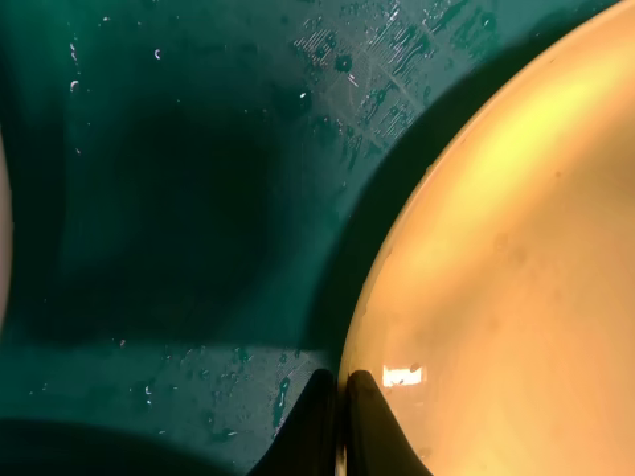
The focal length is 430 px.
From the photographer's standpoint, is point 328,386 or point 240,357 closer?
point 328,386

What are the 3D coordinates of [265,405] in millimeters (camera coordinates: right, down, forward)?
(-13, 43, 111)

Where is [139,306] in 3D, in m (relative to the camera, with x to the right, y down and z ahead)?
(-0.041, 0.016, 0.100)

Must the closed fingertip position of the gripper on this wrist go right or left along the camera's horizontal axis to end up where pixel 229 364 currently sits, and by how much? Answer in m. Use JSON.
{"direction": "left", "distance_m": 0.026}

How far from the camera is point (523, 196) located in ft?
0.33

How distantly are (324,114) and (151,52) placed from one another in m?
0.04

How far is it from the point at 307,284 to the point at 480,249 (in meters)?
0.04

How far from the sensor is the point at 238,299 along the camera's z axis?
10.3cm

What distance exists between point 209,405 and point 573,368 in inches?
3.95

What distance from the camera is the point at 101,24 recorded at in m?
0.08

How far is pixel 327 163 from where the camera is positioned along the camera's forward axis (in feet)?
0.32

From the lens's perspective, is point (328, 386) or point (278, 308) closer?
point (328, 386)

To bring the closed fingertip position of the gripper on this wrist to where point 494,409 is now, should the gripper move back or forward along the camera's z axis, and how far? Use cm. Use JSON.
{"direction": "forward", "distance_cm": 2.2}

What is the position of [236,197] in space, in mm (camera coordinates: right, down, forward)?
(-18, -9, 96)

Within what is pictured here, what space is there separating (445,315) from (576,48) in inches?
2.72

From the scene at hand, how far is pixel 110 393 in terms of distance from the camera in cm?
10.6

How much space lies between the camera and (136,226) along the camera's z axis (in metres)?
0.10

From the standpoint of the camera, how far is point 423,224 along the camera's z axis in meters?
0.10

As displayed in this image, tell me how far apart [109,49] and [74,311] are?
0.06 metres

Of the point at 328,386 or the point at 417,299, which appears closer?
the point at 328,386

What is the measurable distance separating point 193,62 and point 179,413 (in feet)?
0.27

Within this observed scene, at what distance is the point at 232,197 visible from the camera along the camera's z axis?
9.6 cm

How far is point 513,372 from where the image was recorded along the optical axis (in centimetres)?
11.5

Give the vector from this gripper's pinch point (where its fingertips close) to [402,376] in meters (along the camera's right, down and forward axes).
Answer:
(0.018, 0.002, 0.015)

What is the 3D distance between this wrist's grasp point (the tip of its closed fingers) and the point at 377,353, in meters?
0.02
